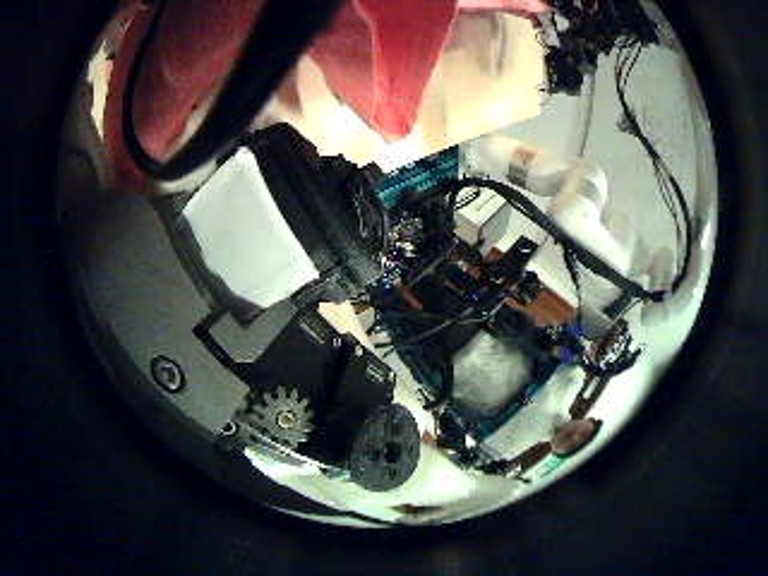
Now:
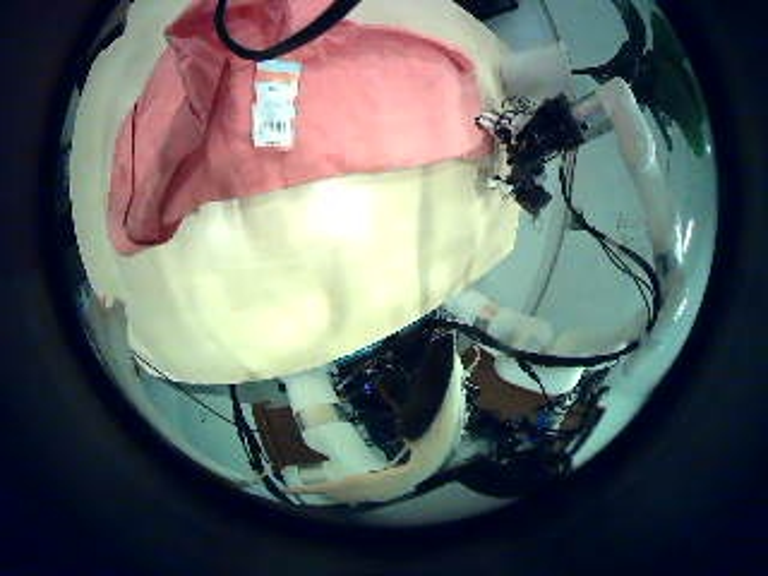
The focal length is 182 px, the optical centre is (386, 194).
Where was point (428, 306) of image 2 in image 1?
[449, 133]
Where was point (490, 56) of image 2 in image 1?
out of view
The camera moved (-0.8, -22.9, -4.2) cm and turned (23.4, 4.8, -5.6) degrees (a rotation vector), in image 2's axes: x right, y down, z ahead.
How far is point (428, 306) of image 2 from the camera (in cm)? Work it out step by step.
In image 1: (449, 133)
Lens distortion: too large to triangulate
Depth ≈ 38.1 cm
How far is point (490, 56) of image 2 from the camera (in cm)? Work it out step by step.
In image 1: out of view, so can't triangulate
Depth ≈ 37.8 cm
